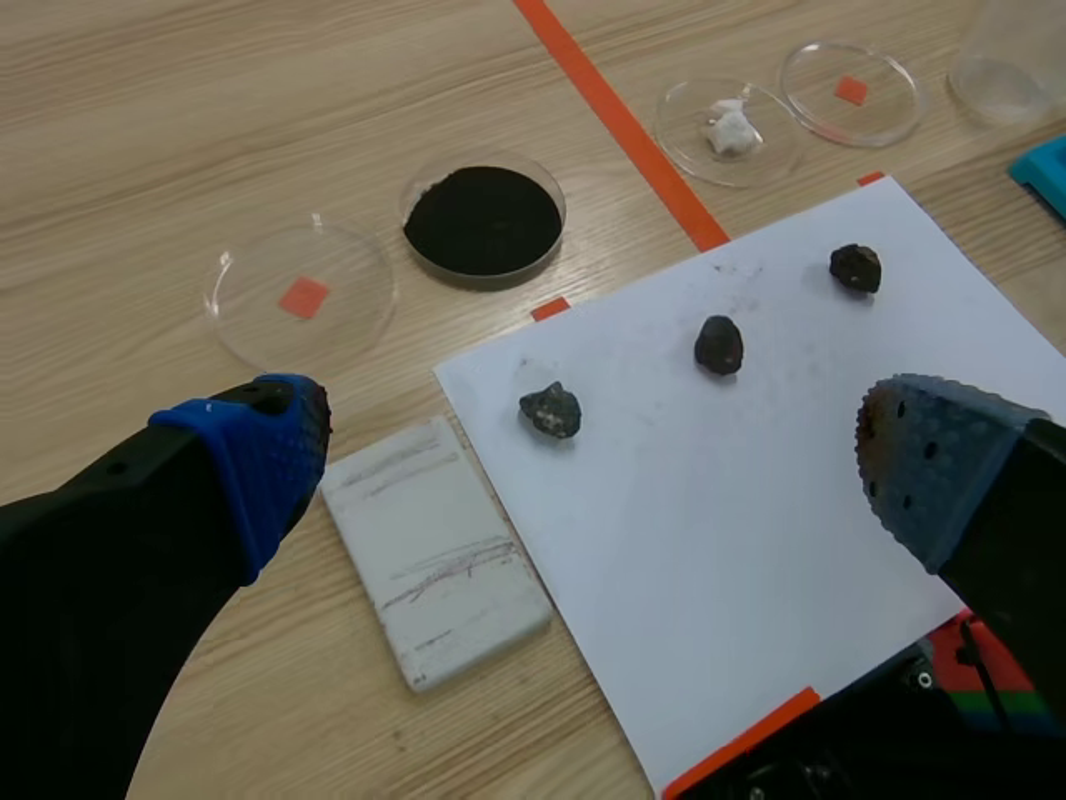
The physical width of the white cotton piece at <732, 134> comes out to 3 centimeters.
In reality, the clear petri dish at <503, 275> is 9 centimeters wide.
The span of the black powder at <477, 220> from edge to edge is 8 centimeters.
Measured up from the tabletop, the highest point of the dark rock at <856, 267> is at 2 centimeters.
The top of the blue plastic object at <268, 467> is 20 centimeters above the tabletop.
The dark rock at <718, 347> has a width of 2 centimeters.
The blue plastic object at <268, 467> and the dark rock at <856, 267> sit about 33 centimeters from each other.
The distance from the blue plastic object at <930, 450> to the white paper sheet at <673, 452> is 21 centimeters.
